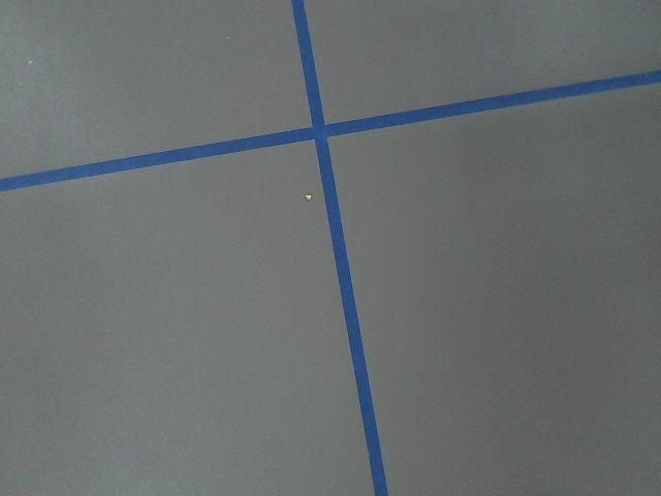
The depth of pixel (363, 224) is 0.376 m.
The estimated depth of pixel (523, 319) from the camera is 0.374 m.
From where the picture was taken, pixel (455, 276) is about 0.375 m away.
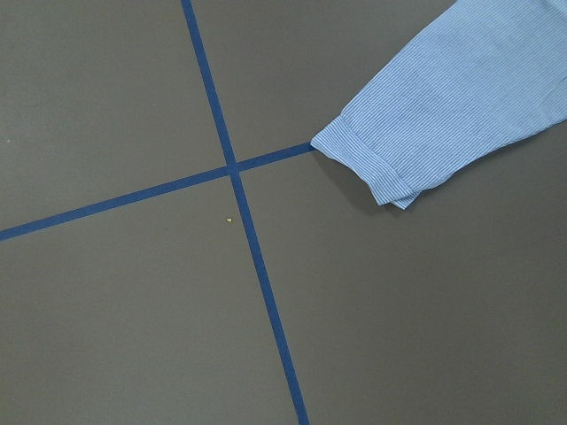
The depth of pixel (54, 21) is 0.434 m.
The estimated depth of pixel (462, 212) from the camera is 0.411 m.
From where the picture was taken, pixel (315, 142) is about 0.414 m away.
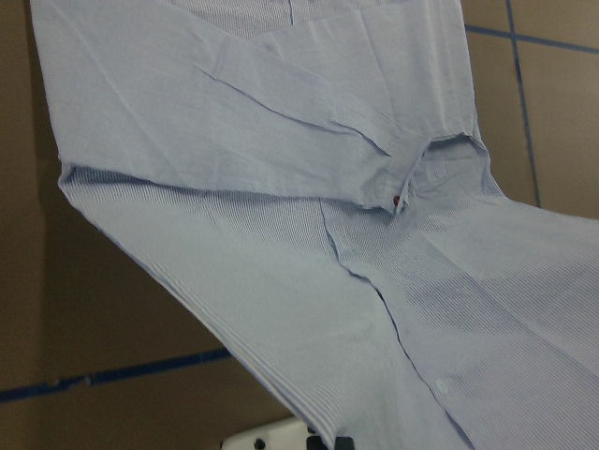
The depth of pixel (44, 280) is 0.387 m.
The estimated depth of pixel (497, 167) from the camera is 0.645 m.
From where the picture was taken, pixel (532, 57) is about 0.705 m away.
